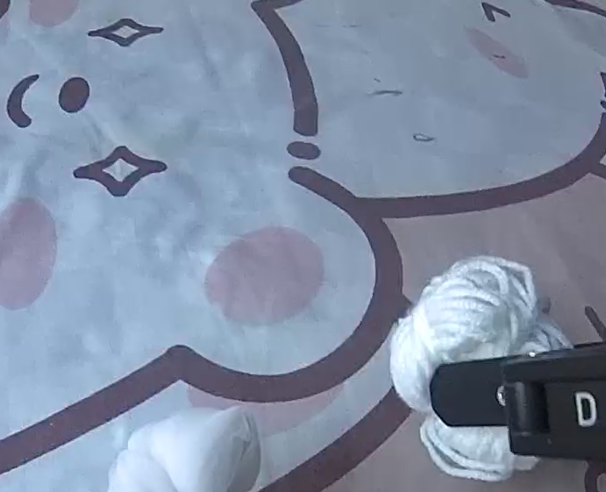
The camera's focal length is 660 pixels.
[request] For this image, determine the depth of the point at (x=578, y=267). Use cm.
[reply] 30 cm.
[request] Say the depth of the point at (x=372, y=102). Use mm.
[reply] 333 mm.
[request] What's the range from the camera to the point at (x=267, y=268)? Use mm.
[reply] 257 mm.
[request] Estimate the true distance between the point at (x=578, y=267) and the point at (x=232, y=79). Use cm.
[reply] 19 cm.
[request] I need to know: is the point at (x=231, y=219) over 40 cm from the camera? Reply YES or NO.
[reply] NO.
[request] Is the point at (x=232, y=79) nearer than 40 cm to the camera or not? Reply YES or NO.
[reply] YES.
